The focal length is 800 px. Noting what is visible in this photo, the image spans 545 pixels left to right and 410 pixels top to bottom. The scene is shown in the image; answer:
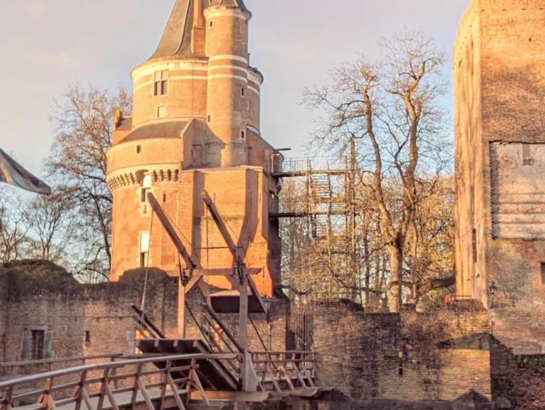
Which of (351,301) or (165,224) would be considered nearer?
(165,224)

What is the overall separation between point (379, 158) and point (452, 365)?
7.82 meters

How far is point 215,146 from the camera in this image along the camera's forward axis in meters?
36.7

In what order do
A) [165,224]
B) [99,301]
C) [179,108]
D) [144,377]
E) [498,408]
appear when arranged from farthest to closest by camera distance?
1. [179,108]
2. [99,301]
3. [498,408]
4. [144,377]
5. [165,224]

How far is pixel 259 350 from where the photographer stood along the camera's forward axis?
21.1 metres

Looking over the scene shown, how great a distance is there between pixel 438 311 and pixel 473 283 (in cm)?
470

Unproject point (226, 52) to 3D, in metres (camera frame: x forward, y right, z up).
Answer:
(37.94, -2.14, 7.25)

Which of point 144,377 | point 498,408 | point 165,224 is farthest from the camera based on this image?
point 498,408

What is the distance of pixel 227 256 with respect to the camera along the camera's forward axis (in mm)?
33517

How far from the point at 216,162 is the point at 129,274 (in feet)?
26.9

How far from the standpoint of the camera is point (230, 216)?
110ft

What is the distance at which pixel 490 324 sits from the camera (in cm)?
2353

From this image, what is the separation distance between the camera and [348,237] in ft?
96.4

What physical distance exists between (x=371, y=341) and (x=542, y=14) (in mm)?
12257

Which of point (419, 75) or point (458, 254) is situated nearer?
point (419, 75)

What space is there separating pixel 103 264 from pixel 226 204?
9988mm

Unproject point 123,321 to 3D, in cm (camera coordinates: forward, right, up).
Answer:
(2498, -457, -361)

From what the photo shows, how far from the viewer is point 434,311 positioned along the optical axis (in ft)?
75.1

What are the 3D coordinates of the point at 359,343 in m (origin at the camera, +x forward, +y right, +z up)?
(22.75, 2.52, -3.97)

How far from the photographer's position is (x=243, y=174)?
34.5m

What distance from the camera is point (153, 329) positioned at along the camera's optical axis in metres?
15.3

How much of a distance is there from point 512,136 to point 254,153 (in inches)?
595
